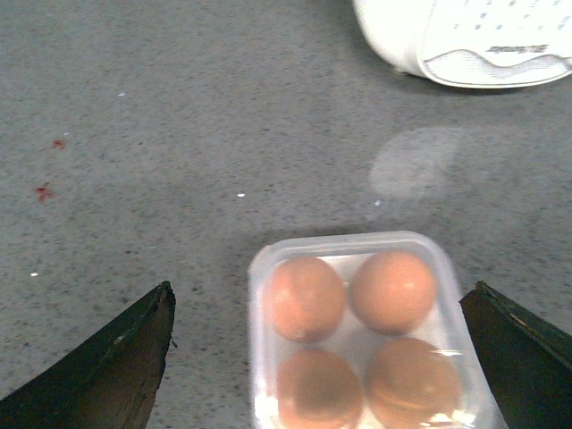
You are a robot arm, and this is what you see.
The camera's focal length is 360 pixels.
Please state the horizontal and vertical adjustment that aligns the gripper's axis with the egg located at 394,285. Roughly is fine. 4 cm right, 4 cm down.
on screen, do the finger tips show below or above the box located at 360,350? Above.
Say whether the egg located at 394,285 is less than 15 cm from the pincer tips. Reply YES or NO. YES.
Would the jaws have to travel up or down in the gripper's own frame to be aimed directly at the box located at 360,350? Down.
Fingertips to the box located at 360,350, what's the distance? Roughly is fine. Around 8 cm.
